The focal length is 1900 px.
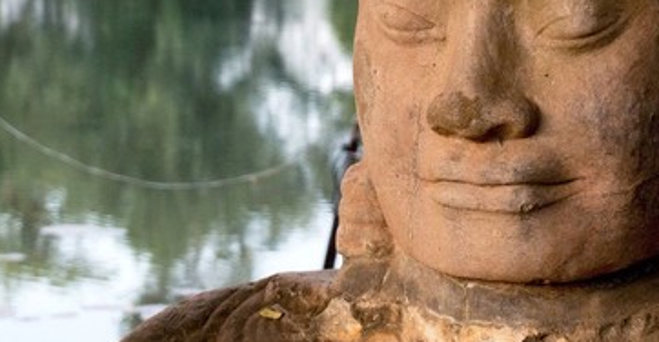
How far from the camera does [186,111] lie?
41.5ft

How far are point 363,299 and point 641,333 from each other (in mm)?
446

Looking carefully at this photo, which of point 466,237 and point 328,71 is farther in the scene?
point 328,71

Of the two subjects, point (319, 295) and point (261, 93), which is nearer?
point (319, 295)

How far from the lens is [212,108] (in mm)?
12798

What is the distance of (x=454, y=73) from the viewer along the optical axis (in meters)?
2.71

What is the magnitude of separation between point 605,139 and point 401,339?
474 millimetres

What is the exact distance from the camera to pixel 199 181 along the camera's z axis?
10.5 m

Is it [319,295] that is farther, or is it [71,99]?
[71,99]

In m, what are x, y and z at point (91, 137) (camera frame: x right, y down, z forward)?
(-1.48, -0.21, 11.80)

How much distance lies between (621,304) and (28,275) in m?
6.16

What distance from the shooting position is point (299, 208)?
9.62 meters

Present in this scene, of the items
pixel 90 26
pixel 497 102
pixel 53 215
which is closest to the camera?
pixel 497 102

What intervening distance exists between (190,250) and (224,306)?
6.01 m

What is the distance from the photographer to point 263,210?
9.64 m

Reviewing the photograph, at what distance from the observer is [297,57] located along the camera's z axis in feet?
48.7

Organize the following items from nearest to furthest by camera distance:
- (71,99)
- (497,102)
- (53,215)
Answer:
(497,102) → (53,215) → (71,99)

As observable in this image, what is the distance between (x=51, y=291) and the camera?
843 centimetres

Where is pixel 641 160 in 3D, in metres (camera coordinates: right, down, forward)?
(0.45, -0.01, 2.74)

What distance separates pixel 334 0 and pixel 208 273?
933cm

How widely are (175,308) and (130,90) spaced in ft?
34.5

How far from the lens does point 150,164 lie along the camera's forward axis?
10961mm

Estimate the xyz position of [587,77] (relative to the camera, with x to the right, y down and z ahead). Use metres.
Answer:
(0.37, -0.13, 2.71)
